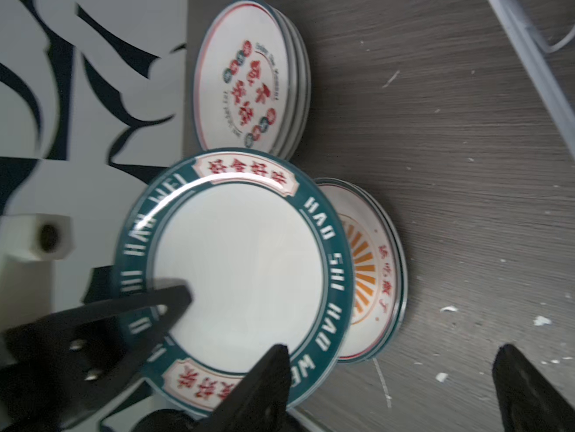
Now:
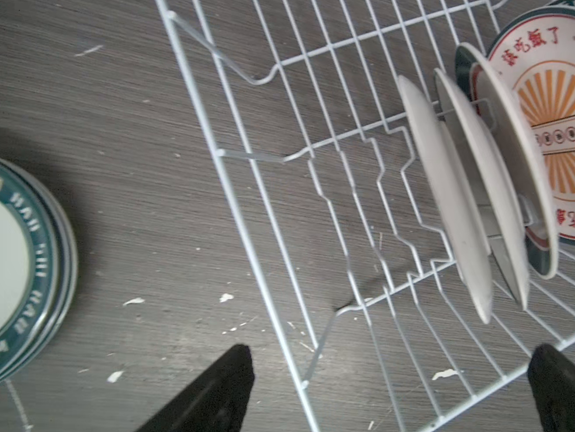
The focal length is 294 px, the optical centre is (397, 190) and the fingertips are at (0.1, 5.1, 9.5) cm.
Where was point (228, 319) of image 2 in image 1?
[548, 348]
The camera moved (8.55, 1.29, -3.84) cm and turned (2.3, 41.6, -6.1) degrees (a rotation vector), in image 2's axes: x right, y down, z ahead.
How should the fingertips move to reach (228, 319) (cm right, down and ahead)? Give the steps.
Same point in image 1: (548, 348)
Lens distortion: small
With the camera's turn undone = (548, 348) rotated by (-2.3, -41.6, 6.1) degrees = (305, 356)
Disparity in x = 305 - 228 = 77 px
Pixels from centre = 305 - 397 = -92 px
Depth = (focal length * move right - pixels from centre * move ahead) / disparity = (294 * 8.55 - (-92) * (-3.84)) / 77 = (2513.7 - 353.28) / 77 = 2160.42 / 77 = 28.1 cm
Right of the camera ~ -16.1 cm
Down from the camera ~ 11.5 cm
Offset = (right, down, depth) - fingertips = (-16.1, 11.5, 28.1) - (0.1, 5.1, 9.5) = (-16.2, 6.4, 18.6) cm
If I closed now, would that point be between the fingertips? no
